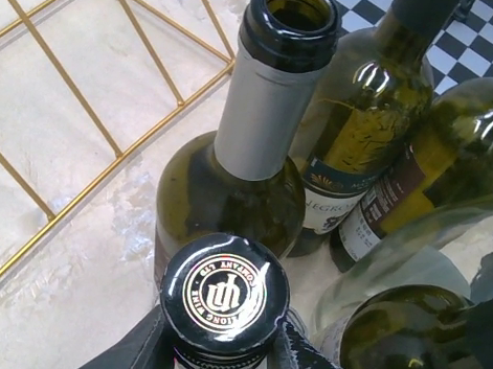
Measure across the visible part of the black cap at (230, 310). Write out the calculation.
True size ≈ 3.2 cm
Edges: (164, 272), (273, 335)
Size in pixels = √((273 - 164)² + (335 - 272)²) = 126 px
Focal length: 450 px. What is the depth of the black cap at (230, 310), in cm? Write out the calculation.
Distance = focal length · true size / size in pixels = 450 · 3.2 / 126 = 11.4 cm
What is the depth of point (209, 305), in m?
0.115
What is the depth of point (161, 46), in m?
0.498
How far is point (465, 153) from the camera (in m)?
0.261
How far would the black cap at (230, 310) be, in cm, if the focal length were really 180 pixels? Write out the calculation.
Distance = focal length · true size / size in pixels = 180 · 3.2 / 126 = 4.6 cm
